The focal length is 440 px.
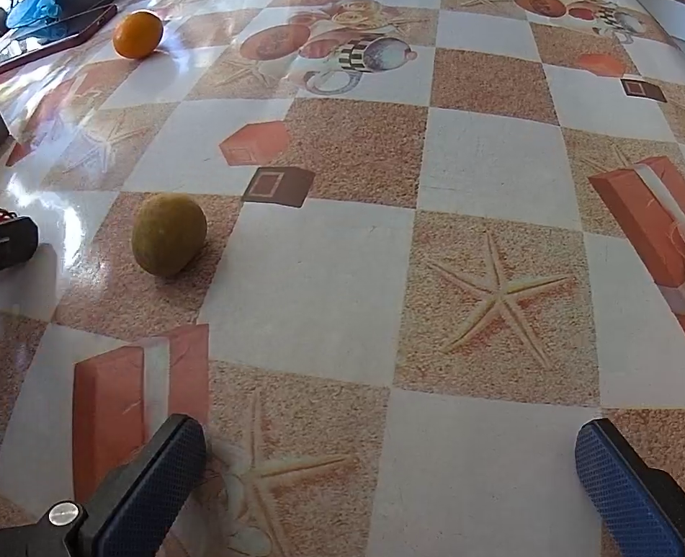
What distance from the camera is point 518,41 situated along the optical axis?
0.744 ft

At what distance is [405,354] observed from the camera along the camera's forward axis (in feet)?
0.402

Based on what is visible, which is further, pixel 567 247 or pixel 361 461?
pixel 567 247

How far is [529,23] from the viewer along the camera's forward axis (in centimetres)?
24.4

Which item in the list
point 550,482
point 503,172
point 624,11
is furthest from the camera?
point 624,11

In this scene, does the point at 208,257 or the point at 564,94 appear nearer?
the point at 208,257

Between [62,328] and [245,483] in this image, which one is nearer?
[245,483]

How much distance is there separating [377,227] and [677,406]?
0.374 feet

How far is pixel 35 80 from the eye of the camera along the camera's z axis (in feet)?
0.909

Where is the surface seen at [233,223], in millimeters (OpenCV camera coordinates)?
(-39, -20, 156)

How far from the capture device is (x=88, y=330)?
136 mm

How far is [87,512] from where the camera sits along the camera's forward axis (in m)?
0.068

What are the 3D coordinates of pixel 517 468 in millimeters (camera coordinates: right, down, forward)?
(44, 49, 101)

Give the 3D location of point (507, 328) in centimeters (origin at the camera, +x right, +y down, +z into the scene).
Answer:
(4.8, 1.5, 12.4)

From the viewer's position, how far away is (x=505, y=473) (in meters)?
0.100

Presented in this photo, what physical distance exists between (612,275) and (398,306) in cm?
7.4

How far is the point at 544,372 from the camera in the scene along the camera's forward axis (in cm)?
11.5

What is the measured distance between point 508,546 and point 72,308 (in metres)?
0.159

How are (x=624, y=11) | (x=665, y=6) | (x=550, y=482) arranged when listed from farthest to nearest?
1. (x=665, y=6)
2. (x=624, y=11)
3. (x=550, y=482)

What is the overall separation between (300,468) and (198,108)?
0.177 meters

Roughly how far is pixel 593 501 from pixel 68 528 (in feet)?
0.387

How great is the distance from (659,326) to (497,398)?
0.063m

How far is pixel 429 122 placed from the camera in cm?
18.2
